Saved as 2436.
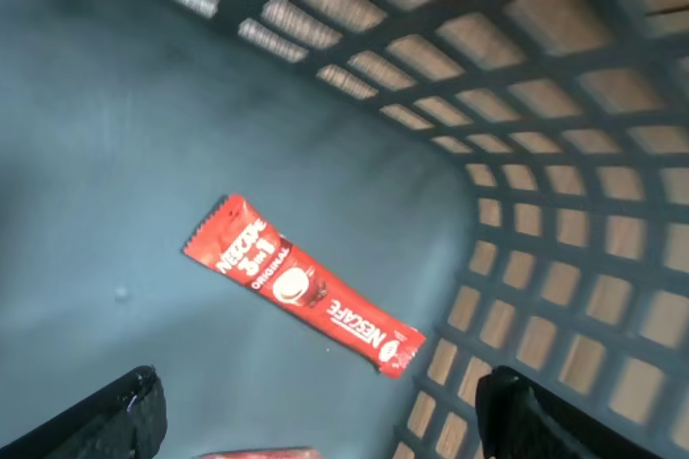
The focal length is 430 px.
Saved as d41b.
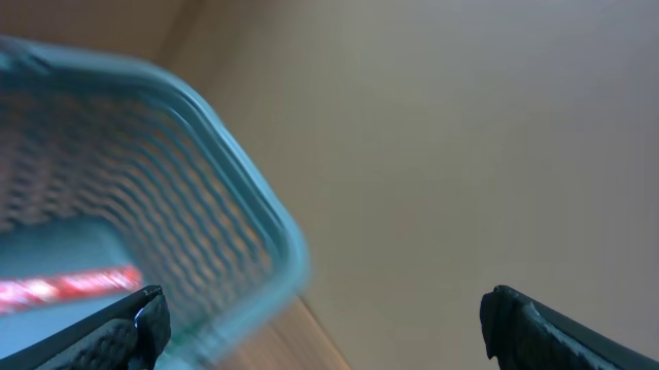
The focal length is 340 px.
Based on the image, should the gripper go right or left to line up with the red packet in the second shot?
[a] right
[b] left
[b] left
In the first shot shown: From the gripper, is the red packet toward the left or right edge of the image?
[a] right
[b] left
[b] left
